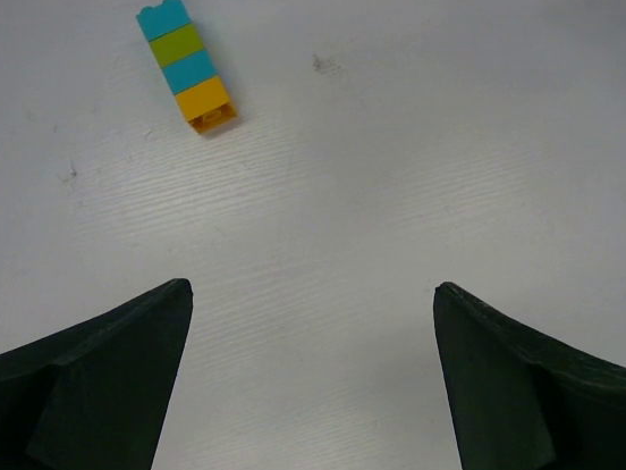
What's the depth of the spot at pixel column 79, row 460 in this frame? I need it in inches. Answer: about 3.3 in
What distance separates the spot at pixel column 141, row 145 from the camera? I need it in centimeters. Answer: about 31.3 cm
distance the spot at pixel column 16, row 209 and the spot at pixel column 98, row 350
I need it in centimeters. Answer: about 27.7 cm
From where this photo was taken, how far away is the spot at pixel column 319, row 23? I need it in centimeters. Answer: about 31.8 cm
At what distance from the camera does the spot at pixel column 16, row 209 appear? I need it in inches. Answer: about 12.2 in
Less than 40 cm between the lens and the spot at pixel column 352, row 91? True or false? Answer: true
